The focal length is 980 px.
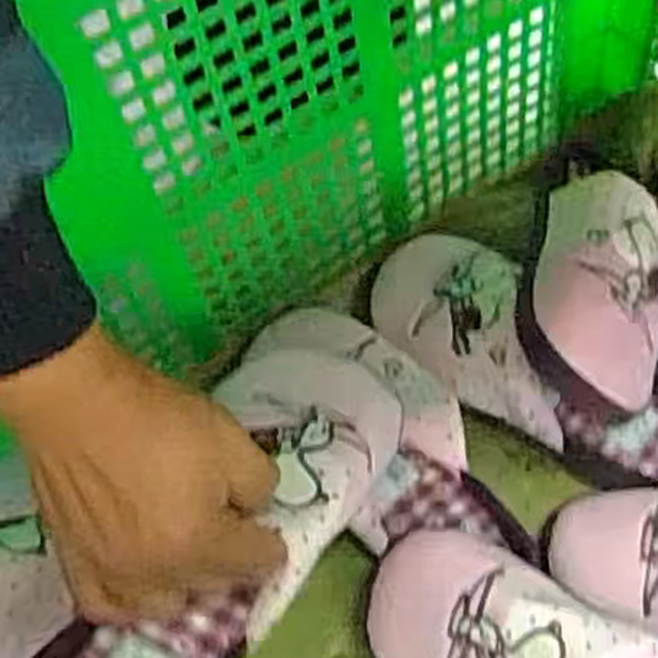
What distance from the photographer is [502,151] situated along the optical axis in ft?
2.312

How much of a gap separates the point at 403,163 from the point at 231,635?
33.1 centimetres

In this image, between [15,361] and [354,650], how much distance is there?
297mm

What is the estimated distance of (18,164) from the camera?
1.045ft

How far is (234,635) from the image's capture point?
1.524ft

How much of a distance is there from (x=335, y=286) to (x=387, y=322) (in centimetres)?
6.8

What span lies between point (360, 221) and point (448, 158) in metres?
0.076

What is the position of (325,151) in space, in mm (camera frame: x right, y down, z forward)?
(-1, -104, 601)

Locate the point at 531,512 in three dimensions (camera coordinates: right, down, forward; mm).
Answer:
(125, 114, 592)

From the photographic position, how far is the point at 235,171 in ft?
1.849

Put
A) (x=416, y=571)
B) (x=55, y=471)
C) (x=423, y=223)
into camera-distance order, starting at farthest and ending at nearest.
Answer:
1. (x=423, y=223)
2. (x=416, y=571)
3. (x=55, y=471)

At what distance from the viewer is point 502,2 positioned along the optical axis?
1.992ft

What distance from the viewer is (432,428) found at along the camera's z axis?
58.5 cm

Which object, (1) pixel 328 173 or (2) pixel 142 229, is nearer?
(2) pixel 142 229

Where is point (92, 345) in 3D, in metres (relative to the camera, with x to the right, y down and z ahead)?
(-0.088, 0.007, 0.380)

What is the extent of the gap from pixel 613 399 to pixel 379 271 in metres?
0.218

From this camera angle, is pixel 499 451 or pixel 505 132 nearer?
pixel 499 451

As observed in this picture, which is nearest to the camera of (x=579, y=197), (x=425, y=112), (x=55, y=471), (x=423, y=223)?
(x=55, y=471)

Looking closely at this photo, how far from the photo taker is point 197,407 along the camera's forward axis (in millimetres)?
394

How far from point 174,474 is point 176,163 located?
20.6 centimetres

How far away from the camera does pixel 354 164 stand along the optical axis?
0.623 m

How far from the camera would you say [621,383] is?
51.3 centimetres

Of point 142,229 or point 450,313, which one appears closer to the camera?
point 142,229
